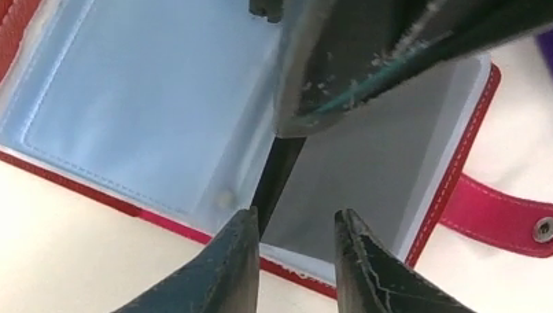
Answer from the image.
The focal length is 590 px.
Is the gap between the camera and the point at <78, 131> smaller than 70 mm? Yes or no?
No.
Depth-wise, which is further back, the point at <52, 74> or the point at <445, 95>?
The point at <445, 95>.
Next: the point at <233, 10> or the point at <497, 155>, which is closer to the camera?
The point at <233, 10>.
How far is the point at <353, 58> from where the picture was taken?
Approx. 123 mm.
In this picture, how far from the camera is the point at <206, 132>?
Approx. 181 mm.
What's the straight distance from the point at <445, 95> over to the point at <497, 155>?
Approx. 44 mm.
